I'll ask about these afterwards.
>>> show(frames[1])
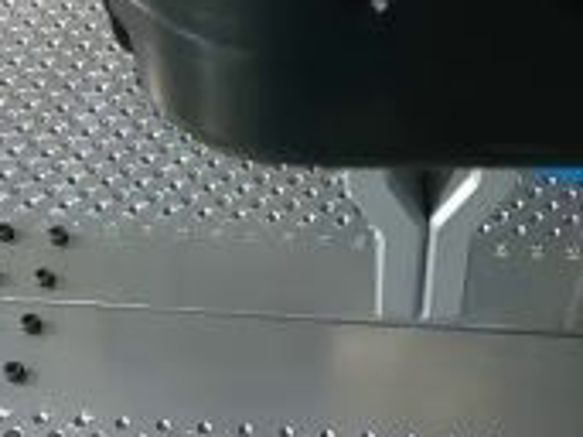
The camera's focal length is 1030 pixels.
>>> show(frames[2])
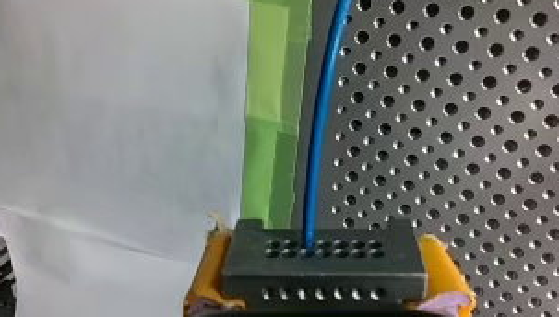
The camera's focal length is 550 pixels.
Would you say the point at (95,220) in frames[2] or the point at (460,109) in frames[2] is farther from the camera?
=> The point at (95,220) in frames[2]
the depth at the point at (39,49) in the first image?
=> 695mm
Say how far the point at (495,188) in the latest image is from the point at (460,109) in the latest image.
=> 62mm
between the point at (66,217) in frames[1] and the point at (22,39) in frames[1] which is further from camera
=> The point at (22,39) in frames[1]
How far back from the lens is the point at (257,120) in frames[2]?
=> 398mm
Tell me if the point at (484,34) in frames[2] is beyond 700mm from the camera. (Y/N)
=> N
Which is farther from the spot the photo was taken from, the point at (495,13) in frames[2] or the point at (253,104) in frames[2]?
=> The point at (253,104) in frames[2]
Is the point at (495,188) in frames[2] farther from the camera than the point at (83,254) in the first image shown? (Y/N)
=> N
